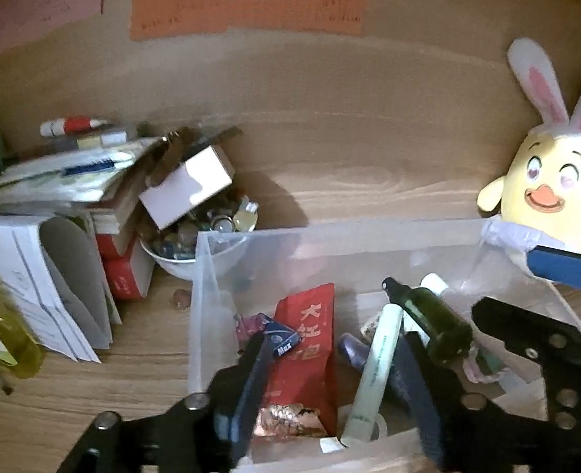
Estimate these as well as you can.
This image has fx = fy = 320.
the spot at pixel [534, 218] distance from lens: 0.259m
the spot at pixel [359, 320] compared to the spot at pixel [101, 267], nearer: The spot at pixel [101, 267]
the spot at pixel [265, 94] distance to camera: 0.279m
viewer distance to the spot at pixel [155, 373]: 0.218m
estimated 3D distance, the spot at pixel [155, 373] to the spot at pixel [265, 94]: 0.254m
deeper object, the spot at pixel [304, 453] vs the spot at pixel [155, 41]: The spot at pixel [155, 41]
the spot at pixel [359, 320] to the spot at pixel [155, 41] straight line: 0.308m
